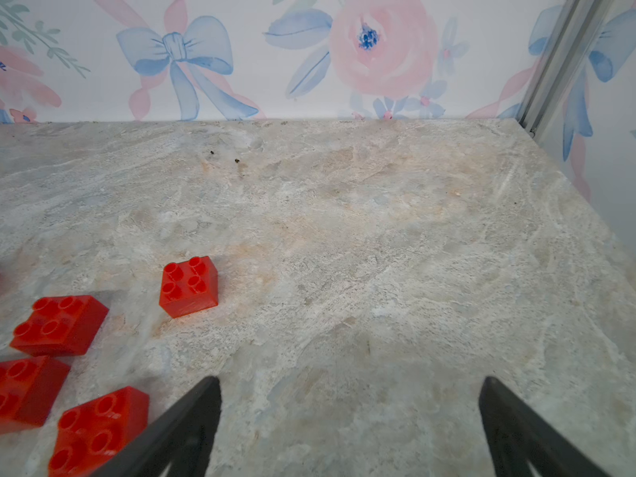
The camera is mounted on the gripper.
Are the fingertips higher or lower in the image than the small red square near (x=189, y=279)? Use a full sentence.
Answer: The fingertips are lower in the image.
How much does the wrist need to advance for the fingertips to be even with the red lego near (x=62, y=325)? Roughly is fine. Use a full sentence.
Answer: The approach depth from the fingertips to the red lego near (x=62, y=325) is about 6 cm.
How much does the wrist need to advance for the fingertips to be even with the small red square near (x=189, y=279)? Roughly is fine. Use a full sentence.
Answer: The approach depth from the fingertips to the small red square near (x=189, y=279) is about 9 cm.
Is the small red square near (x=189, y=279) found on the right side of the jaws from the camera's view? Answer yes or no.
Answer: No.
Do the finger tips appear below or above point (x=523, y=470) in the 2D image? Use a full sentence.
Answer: In the 2D image, the finger tips are above point (x=523, y=470).
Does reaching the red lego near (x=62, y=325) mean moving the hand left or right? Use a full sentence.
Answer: For alignment with the red lego near (x=62, y=325), the direction of travel is left.
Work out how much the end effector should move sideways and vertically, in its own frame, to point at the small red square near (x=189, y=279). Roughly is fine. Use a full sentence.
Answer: The in-plane displacement from the gripper axis to the small red square near (x=189, y=279) amounts to 12 cm left and 2 cm down.
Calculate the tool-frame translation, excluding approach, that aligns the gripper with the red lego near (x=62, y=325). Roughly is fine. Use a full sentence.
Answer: The sideways and vertical offset from the gripper's axis to the red lego near (x=62, y=325) is 19 cm left and 3 cm down.
